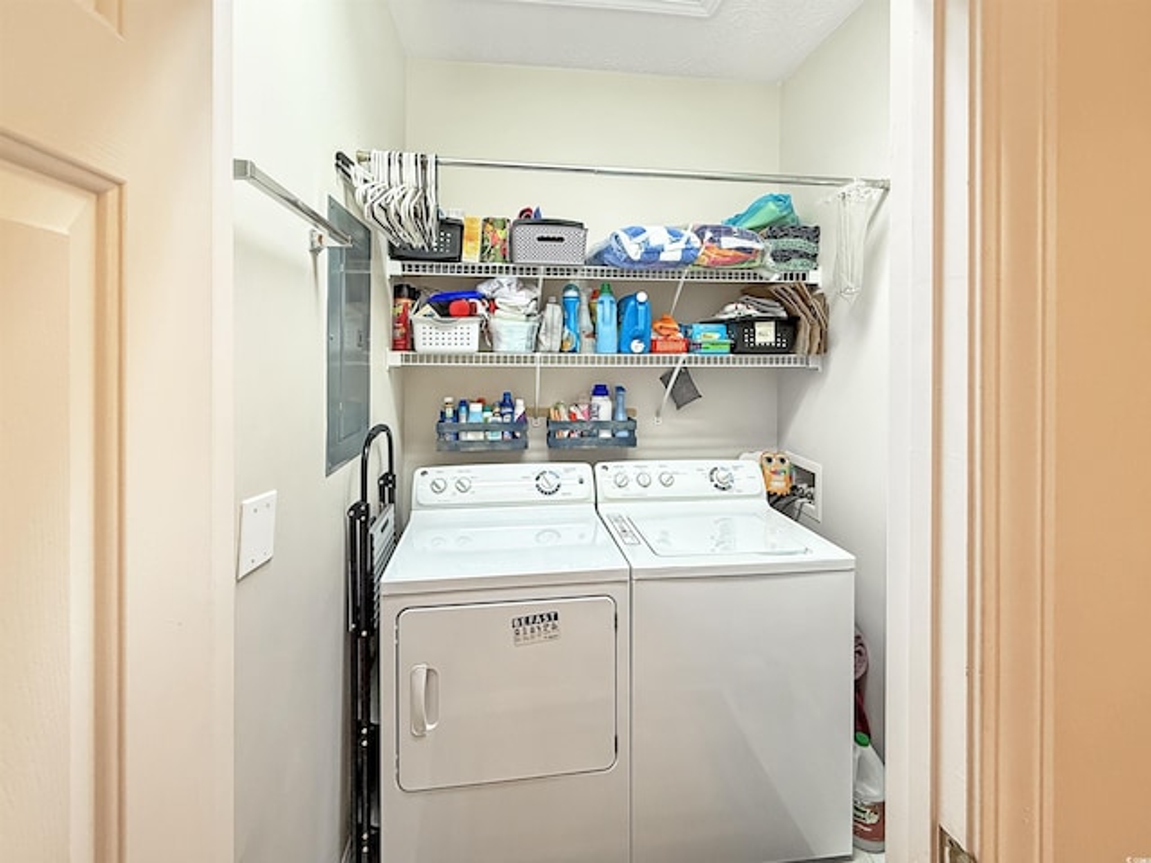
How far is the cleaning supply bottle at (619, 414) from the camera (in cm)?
247.8
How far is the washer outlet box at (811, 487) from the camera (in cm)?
245.4
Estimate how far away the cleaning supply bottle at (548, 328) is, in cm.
225.6
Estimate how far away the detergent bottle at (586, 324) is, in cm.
235.2
